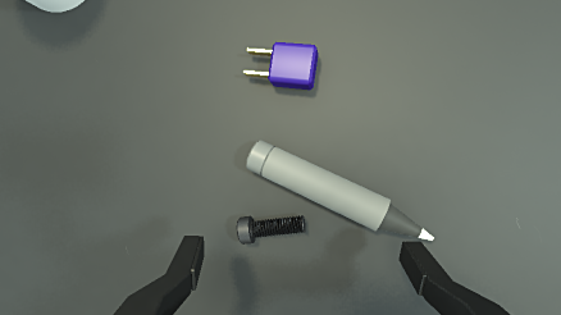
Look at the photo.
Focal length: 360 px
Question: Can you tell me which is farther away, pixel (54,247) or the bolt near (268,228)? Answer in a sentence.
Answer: Of pixel (54,247) and the bolt near (268,228), the one sitting further away is pixel (54,247).

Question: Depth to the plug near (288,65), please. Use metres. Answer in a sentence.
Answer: The plug near (288,65) lies at roughly 0.199 metres from the camera.

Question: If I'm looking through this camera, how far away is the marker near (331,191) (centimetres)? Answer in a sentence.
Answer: Measured from the camera, the marker near (331,191) is 18.8 centimetres away.

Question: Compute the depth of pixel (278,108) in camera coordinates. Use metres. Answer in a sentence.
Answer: Pixel (278,108) sits 0.214 metres from the camera.

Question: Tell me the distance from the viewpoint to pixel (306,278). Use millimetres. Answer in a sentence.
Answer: The z-distance from the camera to pixel (306,278) is 206 millimetres.

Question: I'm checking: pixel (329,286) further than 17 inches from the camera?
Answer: No

